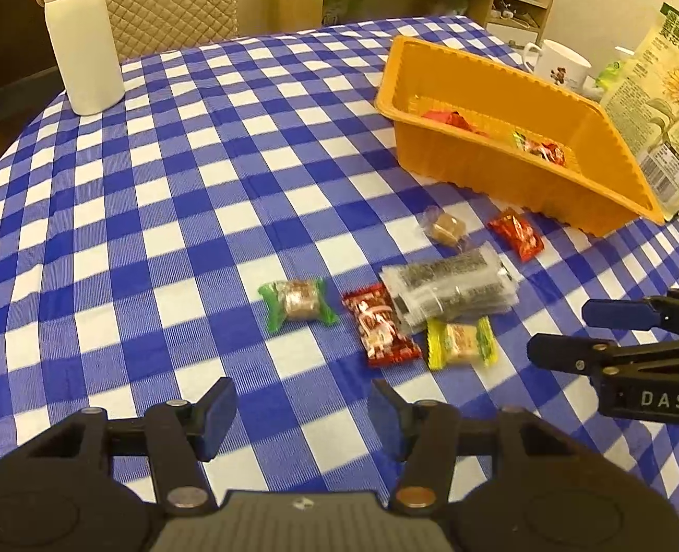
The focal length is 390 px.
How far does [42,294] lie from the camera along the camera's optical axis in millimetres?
208

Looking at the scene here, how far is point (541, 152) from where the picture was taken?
337 mm

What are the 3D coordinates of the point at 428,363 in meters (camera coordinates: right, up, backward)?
(0.054, -0.052, -0.225)

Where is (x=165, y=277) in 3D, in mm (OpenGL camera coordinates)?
(-112, 0, -234)

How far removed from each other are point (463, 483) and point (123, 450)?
0.572 ft

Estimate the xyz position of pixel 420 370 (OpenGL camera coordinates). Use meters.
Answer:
(0.049, -0.055, -0.222)

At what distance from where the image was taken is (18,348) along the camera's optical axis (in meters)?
0.178

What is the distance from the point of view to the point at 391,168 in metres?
0.326

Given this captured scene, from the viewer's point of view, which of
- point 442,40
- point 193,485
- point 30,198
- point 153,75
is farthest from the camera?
point 442,40

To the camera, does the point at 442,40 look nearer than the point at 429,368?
No

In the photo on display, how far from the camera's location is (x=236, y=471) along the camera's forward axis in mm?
175

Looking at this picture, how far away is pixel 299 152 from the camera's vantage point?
326 millimetres

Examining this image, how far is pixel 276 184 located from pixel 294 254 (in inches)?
2.87

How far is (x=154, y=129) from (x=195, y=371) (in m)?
0.255

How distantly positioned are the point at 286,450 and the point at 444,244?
7.11 inches

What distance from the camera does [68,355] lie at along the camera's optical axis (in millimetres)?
189

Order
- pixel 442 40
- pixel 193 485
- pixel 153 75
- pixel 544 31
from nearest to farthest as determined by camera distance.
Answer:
pixel 193 485, pixel 153 75, pixel 442 40, pixel 544 31

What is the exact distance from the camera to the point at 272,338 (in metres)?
0.221

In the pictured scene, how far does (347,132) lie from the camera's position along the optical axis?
0.352m

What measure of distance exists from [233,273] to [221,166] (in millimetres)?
112

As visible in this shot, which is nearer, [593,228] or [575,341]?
[575,341]

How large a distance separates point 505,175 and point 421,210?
0.261ft

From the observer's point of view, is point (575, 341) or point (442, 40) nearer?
point (575, 341)
